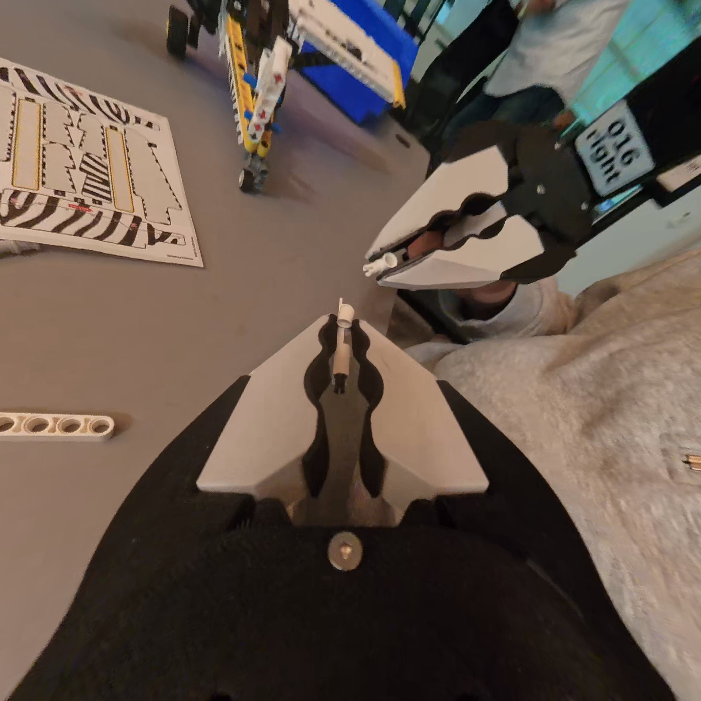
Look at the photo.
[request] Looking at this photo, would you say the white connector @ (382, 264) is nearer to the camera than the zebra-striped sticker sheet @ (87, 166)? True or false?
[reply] True
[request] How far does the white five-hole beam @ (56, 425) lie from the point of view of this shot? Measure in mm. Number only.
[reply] 99
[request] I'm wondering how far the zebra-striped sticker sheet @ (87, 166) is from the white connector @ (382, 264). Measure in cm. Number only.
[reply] 17.2
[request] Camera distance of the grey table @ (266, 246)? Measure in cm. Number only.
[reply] 20.9
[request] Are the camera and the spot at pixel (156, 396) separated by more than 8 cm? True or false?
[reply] True
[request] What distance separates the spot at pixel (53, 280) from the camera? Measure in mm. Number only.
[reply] 126
